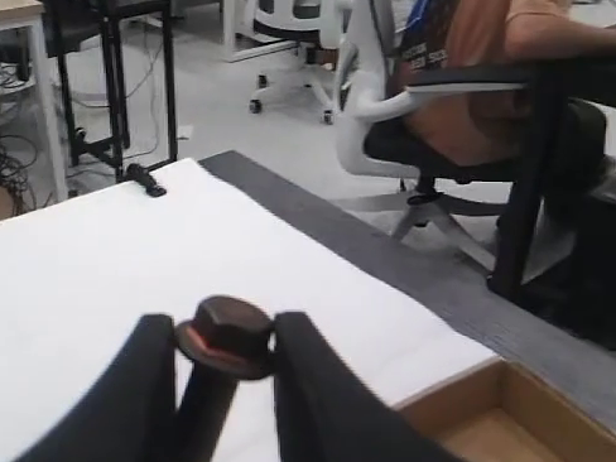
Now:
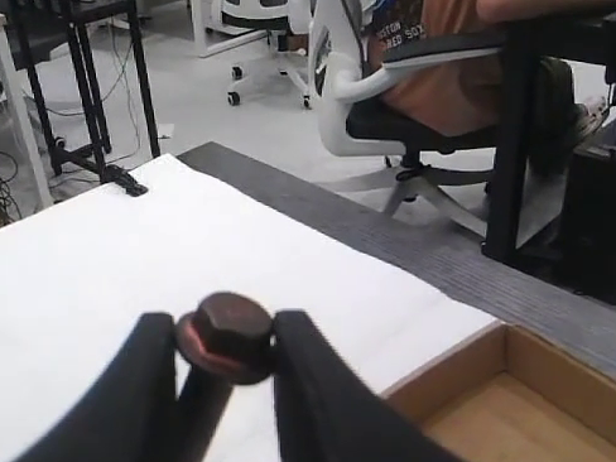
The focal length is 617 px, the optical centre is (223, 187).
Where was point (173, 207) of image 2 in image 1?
[189, 211]
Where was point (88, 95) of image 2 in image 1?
[114, 89]
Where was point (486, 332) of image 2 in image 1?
[484, 366]
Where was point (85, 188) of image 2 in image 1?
[102, 183]
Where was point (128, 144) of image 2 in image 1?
[147, 141]
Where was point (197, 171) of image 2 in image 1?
[215, 177]
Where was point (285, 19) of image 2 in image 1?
[316, 33]
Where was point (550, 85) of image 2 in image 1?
[574, 126]
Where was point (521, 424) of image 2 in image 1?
[509, 460]
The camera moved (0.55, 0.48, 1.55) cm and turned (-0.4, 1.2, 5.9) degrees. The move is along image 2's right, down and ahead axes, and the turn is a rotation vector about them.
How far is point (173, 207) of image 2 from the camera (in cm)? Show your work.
In image 1: (189, 211)
Lens distortion: small
With the camera's turn undone = (189, 211) rotated by (0.4, -1.2, -5.9) degrees = (178, 211)
Shift in x = 178 − 173 = 5 px, too small to triangulate
Estimated depth ≈ 68.5 cm
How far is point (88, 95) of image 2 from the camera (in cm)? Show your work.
In image 1: (114, 89)
Lens distortion: small
With the camera's turn undone = (114, 89) rotated by (0.4, -1.2, -5.9) degrees = (91, 97)
Shift in x = 91 − 88 = 3 px, too small to triangulate
Estimated depth ≈ 216.4 cm
